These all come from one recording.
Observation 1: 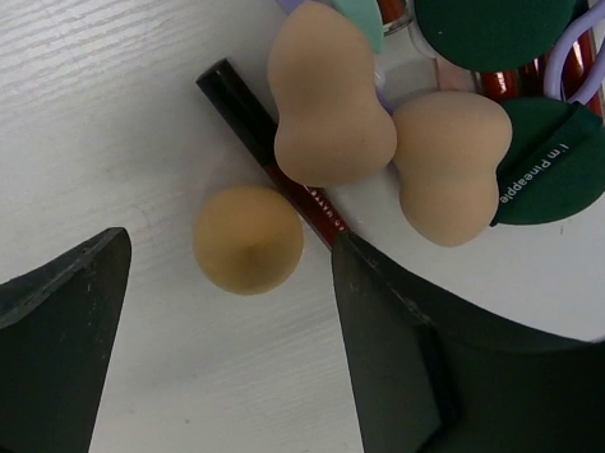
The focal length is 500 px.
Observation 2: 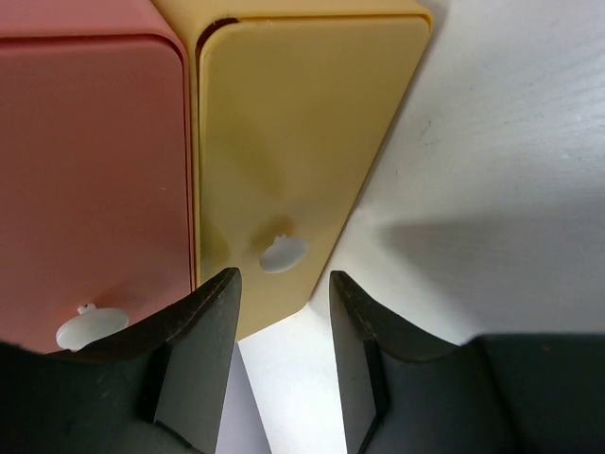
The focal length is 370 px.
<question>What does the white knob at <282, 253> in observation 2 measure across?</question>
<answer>2.1 centimeters</answer>
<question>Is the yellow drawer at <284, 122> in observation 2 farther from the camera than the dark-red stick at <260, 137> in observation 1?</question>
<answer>no</answer>
